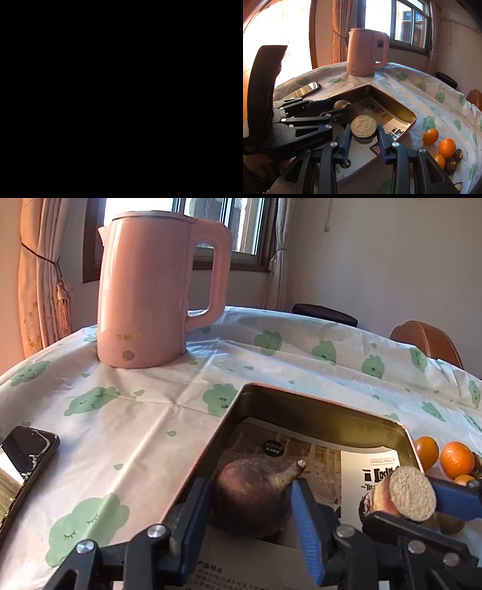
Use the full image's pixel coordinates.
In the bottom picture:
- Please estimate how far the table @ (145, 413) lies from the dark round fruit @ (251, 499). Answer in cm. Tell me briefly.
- The estimated distance from the dark round fruit @ (251, 499) to the table @ (145, 413) is 15.9 cm.
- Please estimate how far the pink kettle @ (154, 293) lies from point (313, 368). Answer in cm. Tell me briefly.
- The estimated distance from point (313, 368) to the pink kettle @ (154, 293) is 24.8 cm.
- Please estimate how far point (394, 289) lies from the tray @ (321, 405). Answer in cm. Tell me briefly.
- The estimated distance from the tray @ (321, 405) to point (394, 289) is 248.7 cm.
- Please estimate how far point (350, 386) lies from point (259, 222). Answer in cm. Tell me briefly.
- The estimated distance from point (259, 222) to point (350, 386) is 220.7 cm.
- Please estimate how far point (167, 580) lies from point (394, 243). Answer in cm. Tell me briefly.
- The estimated distance from point (394, 243) to point (167, 580) is 274.1 cm.
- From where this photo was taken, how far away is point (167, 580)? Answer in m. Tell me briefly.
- The distance from the camera to point (167, 580) is 0.058 m.
